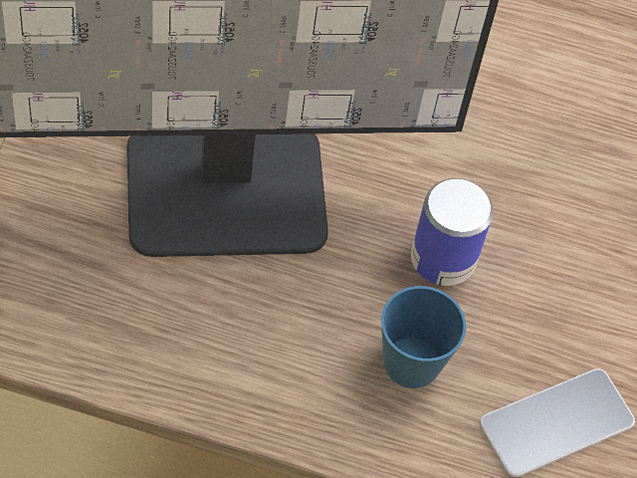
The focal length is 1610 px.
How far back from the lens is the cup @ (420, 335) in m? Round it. 1.7 meters
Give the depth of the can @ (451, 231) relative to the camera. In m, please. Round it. 1.7 meters
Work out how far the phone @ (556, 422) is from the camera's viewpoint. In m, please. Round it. 1.7 meters
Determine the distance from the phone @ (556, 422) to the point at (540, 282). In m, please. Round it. 0.2 meters
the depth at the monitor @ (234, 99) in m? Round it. 1.7 meters
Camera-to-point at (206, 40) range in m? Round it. 1.6 meters
